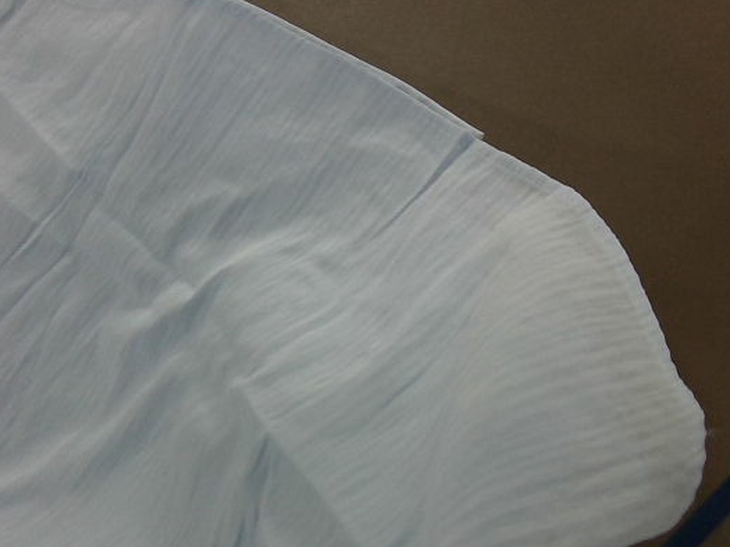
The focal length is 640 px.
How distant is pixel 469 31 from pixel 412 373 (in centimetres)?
18.4

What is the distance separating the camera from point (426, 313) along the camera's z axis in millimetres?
289

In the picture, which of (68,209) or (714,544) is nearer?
(714,544)

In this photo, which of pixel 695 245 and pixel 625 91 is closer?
pixel 695 245

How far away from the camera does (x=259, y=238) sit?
33.8 centimetres

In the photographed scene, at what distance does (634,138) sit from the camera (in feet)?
0.995

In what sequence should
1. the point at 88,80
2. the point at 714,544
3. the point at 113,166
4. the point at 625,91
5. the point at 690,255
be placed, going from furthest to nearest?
1. the point at 88,80
2. the point at 113,166
3. the point at 625,91
4. the point at 690,255
5. the point at 714,544

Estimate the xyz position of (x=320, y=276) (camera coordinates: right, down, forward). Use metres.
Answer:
(-0.022, 0.001, 0.316)

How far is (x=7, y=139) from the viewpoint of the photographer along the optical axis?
41.2 centimetres

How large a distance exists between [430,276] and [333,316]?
5.0 centimetres

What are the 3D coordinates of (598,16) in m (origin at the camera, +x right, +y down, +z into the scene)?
(0.116, -0.128, 0.319)

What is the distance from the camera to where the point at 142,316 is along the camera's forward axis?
0.349m

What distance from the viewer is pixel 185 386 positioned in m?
0.327

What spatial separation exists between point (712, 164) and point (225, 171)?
245 millimetres

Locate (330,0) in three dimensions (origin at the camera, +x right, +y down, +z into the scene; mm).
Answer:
(-20, -155, 369)

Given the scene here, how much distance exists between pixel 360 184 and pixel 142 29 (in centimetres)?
18.9

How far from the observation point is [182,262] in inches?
13.79

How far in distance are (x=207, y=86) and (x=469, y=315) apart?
0.697 feet

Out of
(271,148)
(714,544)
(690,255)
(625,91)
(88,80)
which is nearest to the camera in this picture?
(714,544)

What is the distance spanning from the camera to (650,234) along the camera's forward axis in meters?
0.293

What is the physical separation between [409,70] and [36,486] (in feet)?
0.973

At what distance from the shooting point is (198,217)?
0.353m

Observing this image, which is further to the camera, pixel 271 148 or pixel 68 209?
pixel 68 209
